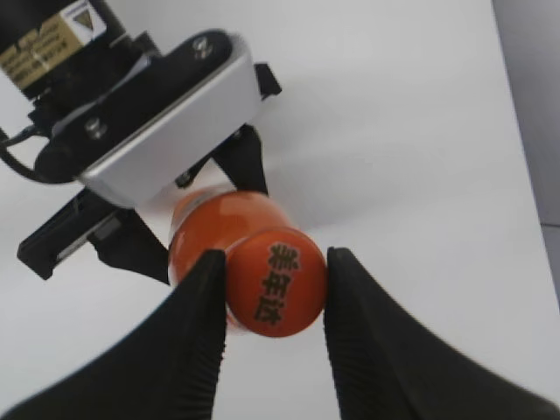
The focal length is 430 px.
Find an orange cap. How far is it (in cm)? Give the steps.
Pixel: (276, 269)
Endpoints: (276, 228), (276, 337)
Apparent span = 337 - 228 = 109 px
True span ≈ 2.8 cm
Distance from the camera = focal length × true span / apparent span = 430 × 2.8 / 109 = 11.0 cm
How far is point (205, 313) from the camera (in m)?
0.089
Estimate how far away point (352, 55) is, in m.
0.380
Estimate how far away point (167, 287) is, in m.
0.344
